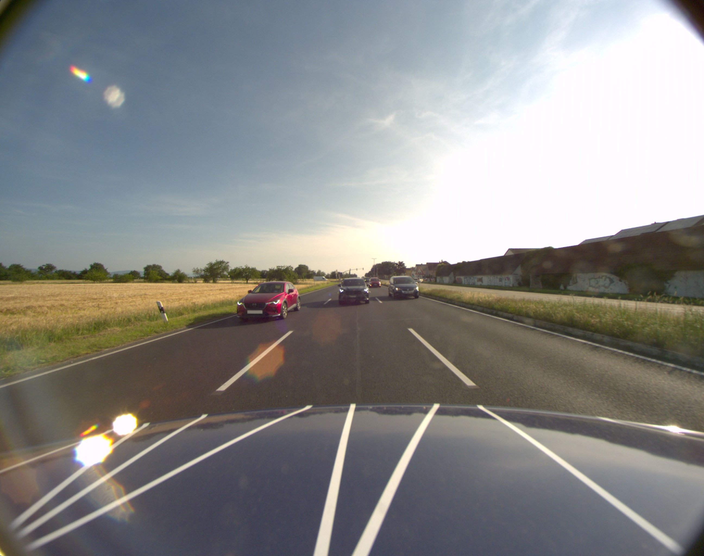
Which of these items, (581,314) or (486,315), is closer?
(581,314)

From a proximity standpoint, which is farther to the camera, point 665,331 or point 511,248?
point 511,248

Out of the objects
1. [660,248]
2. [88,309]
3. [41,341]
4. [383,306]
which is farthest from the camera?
[660,248]

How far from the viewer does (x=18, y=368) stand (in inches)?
206

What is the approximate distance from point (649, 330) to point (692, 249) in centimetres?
2946

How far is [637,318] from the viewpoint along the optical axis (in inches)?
214

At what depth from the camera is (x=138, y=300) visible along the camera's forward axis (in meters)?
19.1

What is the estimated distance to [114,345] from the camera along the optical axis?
648 centimetres

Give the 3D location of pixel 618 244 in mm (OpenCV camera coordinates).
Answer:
(31440, -4254, 29287)

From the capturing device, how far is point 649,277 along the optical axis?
23489 millimetres

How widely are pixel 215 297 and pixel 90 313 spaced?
7.89m

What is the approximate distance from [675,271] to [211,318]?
3692 centimetres

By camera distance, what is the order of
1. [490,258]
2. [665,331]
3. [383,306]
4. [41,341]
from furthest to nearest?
[490,258] > [383,306] > [41,341] > [665,331]

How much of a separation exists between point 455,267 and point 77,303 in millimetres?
80558

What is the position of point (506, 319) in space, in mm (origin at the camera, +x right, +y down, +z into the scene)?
(5413, 1384, 8754)

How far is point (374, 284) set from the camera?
136 ft

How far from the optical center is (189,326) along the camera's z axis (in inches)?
361

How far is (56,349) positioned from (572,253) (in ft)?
162

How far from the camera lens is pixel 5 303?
16.2 meters

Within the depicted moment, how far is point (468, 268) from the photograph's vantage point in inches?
2657

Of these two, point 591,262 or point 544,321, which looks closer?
point 544,321

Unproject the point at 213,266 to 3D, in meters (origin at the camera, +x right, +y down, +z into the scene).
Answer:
(-40.91, -4.21, 72.49)

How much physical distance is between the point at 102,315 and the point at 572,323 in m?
18.5
